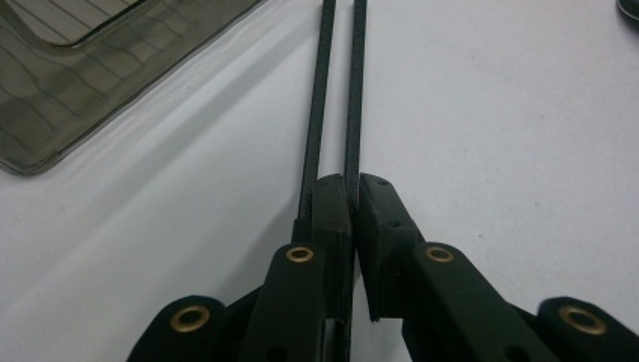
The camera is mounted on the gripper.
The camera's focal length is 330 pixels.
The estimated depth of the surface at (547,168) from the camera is 12.8 cm.
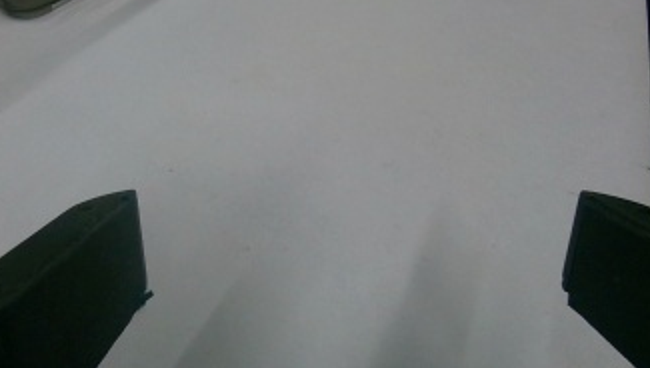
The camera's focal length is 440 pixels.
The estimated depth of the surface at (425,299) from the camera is 13.5 cm.
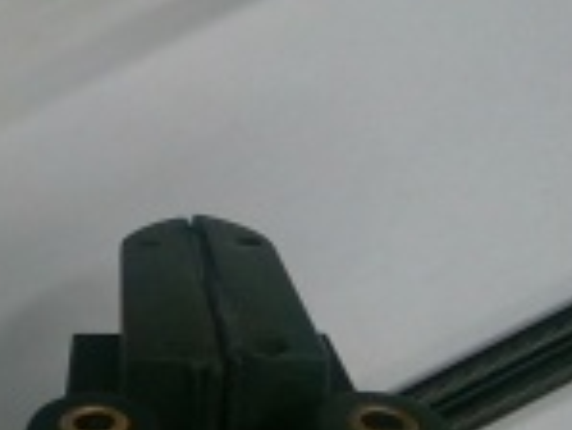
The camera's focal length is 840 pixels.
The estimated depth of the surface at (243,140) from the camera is 16.0 cm.
